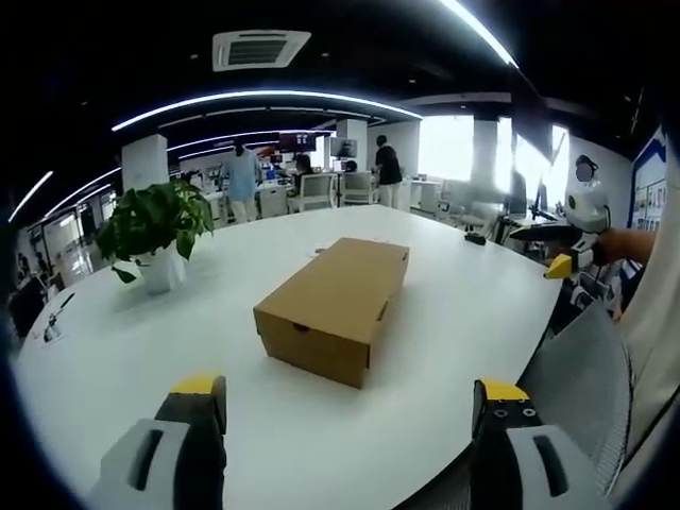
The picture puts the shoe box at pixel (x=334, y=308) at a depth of 0.27 metres.
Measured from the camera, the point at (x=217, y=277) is 0.53 metres away.
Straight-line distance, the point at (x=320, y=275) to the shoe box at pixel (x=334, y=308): 0.09 metres.
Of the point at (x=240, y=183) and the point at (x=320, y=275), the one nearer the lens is the point at (x=320, y=275).
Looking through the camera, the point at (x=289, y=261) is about 0.61 metres away.
